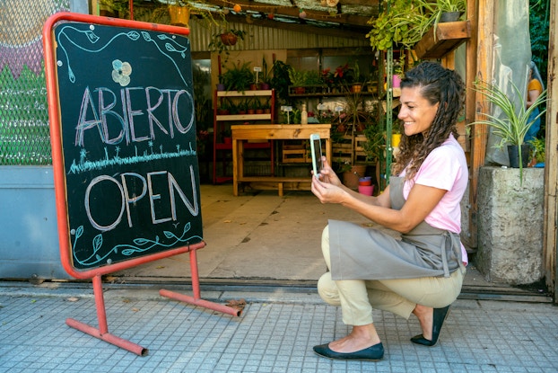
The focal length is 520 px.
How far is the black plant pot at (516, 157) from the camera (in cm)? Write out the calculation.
Edges: (524, 143), (524, 167)
Physical size ≈ 15.6 cm
Size in the image = 167 − 143 = 24 px
Depth = focal length × physical size ÷ size in the image = 520 × 15.6 ÷ 24 = 338.0 cm
